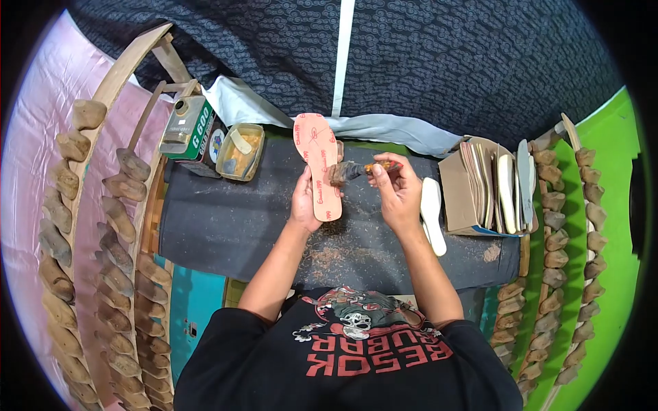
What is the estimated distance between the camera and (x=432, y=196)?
2.090 ft

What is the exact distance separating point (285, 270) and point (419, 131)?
80.3 cm

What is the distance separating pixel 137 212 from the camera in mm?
428

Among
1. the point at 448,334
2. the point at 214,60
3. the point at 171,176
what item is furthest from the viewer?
the point at 171,176

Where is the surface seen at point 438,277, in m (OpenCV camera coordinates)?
(0.211, 0.130, 0.331)

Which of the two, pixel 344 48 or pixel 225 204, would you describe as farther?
pixel 225 204

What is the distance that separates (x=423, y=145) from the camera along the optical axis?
2.969ft

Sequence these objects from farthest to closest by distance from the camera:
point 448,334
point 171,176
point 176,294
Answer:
point 176,294
point 171,176
point 448,334

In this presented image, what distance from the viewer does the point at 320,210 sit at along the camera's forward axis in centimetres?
43.9

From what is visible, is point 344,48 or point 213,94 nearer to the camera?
point 344,48

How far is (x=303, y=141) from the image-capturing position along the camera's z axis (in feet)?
1.433

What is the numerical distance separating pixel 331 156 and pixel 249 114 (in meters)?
0.551

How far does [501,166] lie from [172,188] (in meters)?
1.081

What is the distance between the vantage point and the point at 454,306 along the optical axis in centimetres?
32.2

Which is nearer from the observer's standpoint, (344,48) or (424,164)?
(344,48)

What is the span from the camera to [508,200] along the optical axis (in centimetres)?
46.0

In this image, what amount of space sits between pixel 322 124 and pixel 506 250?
0.876m

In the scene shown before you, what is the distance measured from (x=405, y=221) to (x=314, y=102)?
21.64 inches

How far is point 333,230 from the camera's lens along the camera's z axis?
0.623 meters

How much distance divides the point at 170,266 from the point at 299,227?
0.559 meters

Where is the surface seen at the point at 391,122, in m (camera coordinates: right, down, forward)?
(0.285, -0.353, 0.808)

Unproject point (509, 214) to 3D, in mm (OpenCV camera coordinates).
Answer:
(575, 26, 463)

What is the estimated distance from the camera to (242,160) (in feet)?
2.119
